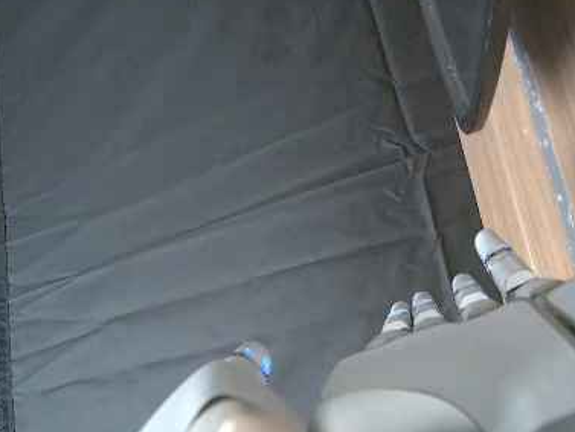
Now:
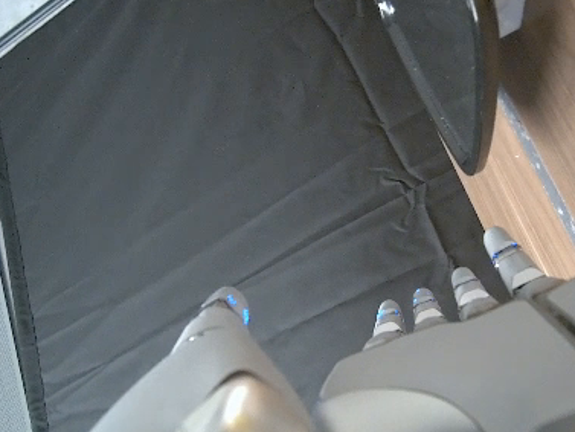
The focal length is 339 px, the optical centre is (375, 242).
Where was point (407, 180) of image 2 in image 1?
[410, 146]
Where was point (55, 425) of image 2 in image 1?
[16, 327]
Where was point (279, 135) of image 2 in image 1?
[284, 72]
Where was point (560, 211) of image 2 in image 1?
[559, 197]
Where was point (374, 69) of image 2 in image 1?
[395, 19]
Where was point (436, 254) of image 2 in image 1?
[426, 228]
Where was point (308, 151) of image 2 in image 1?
[311, 96]
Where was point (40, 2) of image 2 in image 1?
out of view
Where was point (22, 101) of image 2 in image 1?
out of view
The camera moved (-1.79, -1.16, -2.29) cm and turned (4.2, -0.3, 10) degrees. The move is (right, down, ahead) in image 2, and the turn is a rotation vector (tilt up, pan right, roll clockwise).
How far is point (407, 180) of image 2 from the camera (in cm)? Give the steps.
Match in image 1: (410, 146)
Lens distortion: small, but non-square pixels can throw off triangulation
Estimated depth ≈ 55.4 cm
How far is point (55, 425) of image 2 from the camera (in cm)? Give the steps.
Match in image 1: (16, 327)
Lens distortion: small, but non-square pixels can throw off triangulation
Estimated depth ≈ 60.7 cm
